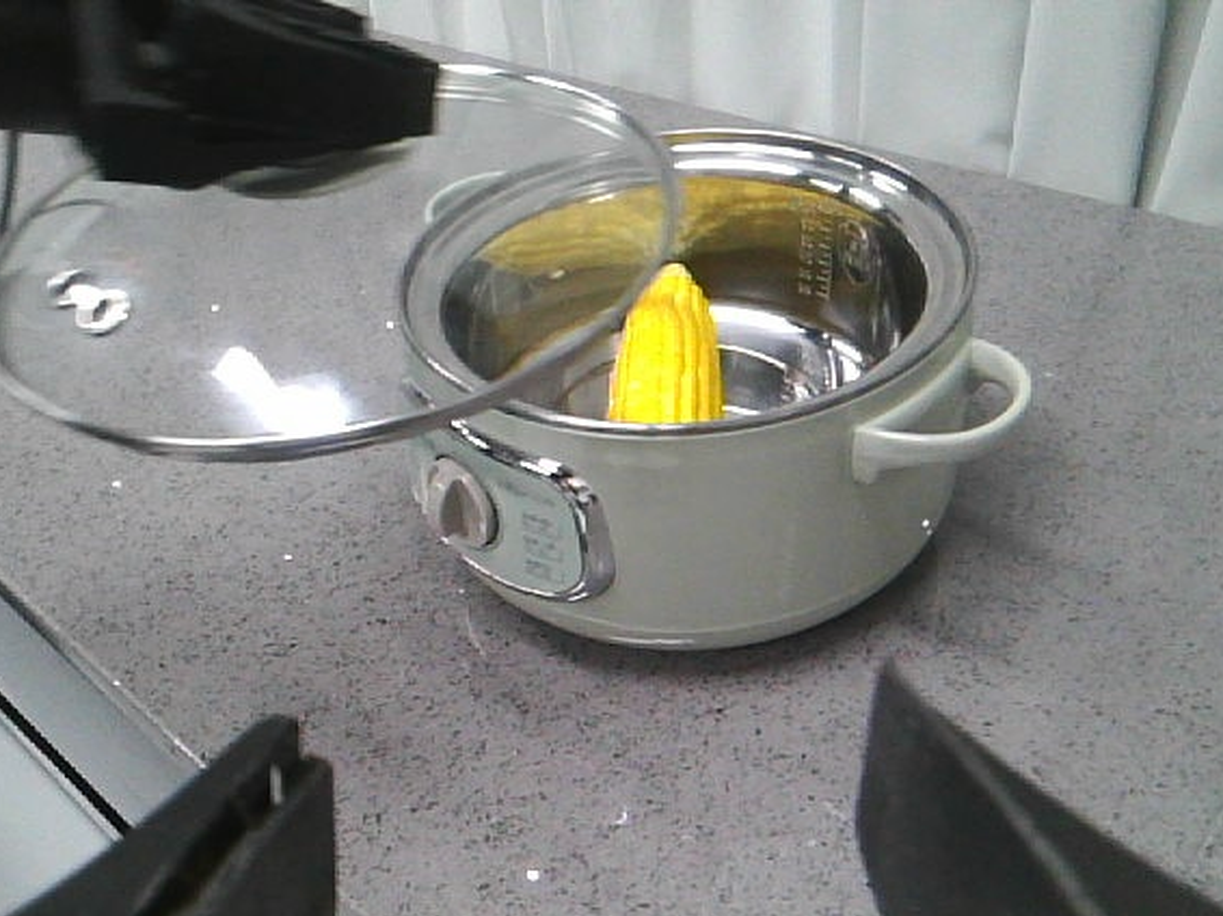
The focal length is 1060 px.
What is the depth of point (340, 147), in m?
0.313
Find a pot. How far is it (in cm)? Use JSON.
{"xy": [744, 528], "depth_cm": 38.6}
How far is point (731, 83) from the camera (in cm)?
85.3
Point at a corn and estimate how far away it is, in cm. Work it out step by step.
Pixel: (668, 379)
Endpoints: (623, 343), (716, 343)
Apparent size = 716 - 623 = 93 px
Actual size ≈ 4.2 cm
Distance from the camera = focal length * actual size / apparent size = 1060 * 4.2 / 93 = 47.9 cm
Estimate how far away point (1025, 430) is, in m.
0.546
